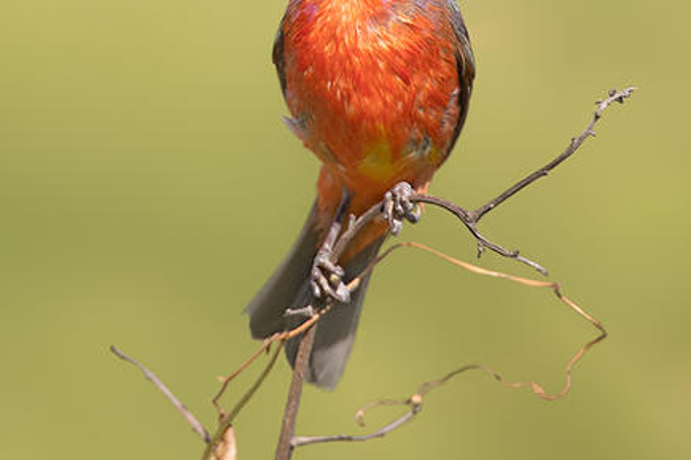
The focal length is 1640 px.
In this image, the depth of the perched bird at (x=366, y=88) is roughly seventeen inches.
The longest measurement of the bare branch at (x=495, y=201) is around three inches.
